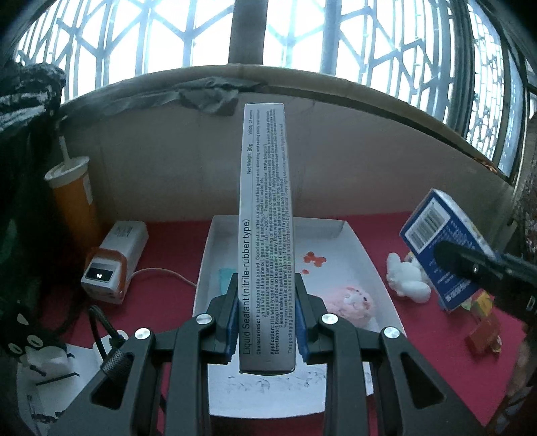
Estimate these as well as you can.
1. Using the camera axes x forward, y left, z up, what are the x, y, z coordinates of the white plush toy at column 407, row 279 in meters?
0.274, -0.230, -0.087
